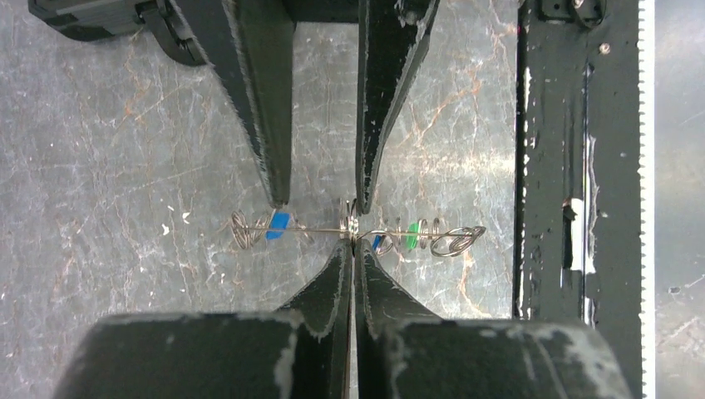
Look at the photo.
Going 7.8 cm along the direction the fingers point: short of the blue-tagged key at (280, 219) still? yes
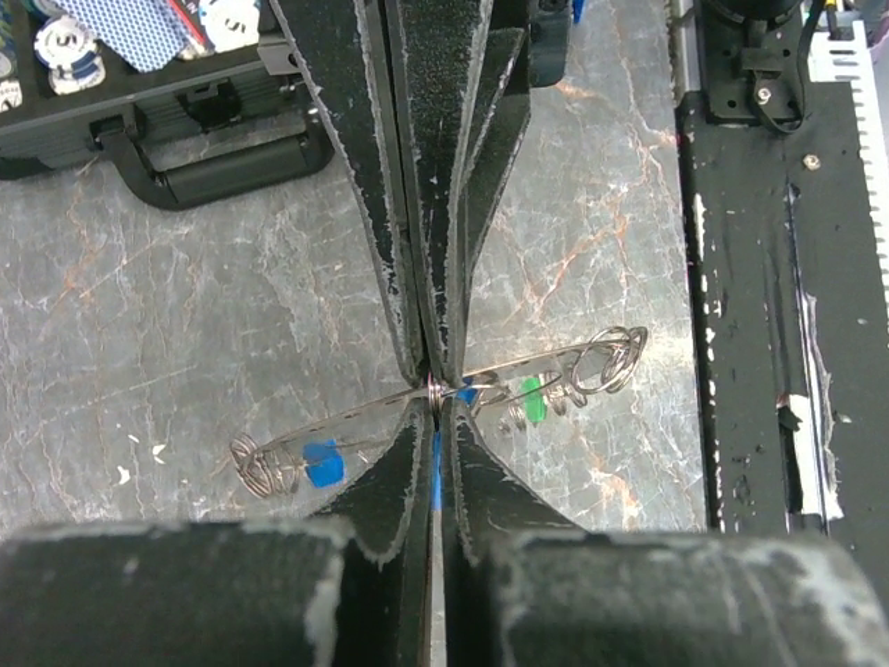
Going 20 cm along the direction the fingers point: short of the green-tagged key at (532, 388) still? no
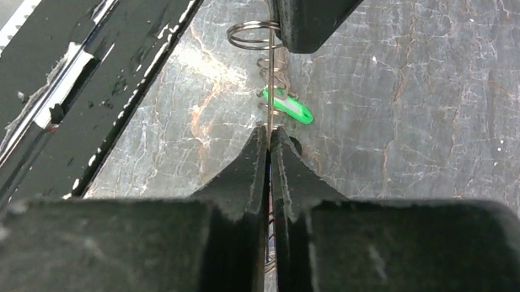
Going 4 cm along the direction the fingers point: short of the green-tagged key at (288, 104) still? yes
